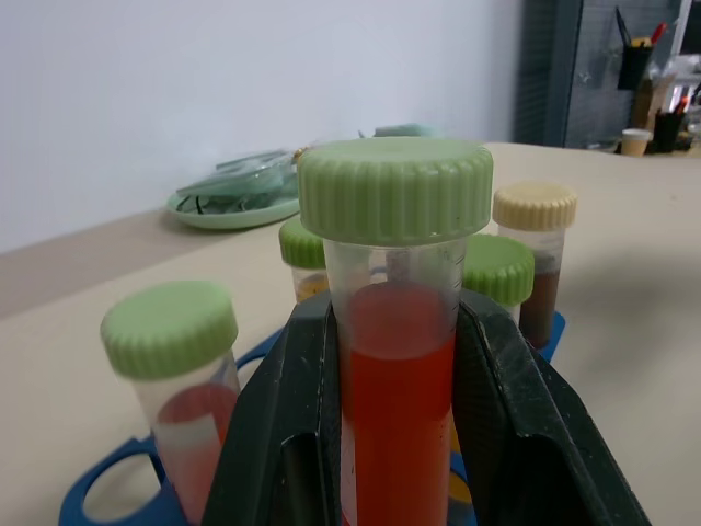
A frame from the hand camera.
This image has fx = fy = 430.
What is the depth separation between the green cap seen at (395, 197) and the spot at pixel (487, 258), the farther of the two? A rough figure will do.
Around 0.07 metres deeper.
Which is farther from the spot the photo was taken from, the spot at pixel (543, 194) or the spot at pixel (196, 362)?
The spot at pixel (543, 194) is deeper.
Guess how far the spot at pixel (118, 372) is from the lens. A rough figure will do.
Roughly 0.11 metres.
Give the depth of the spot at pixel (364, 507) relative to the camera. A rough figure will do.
That's 0.09 metres.
